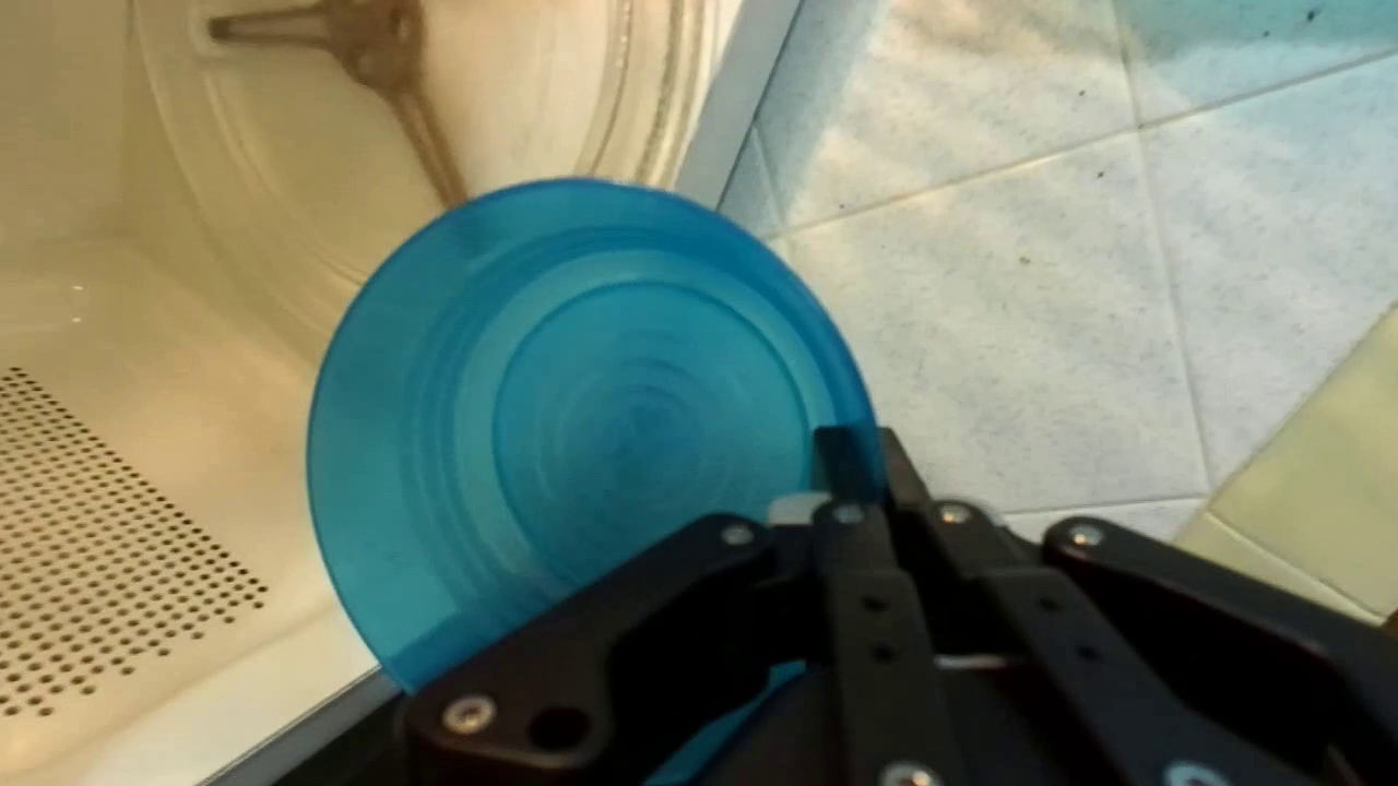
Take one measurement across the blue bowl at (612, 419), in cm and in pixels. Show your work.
Actual size: about 11.1 cm
Edge pixels: (311, 509), (794, 275)
Apparent size = sqrt((794 - 311)^2 + (509 - 275)^2) = 537 px
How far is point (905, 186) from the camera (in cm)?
25.3
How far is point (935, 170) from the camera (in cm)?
24.9
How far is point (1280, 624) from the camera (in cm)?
9.9
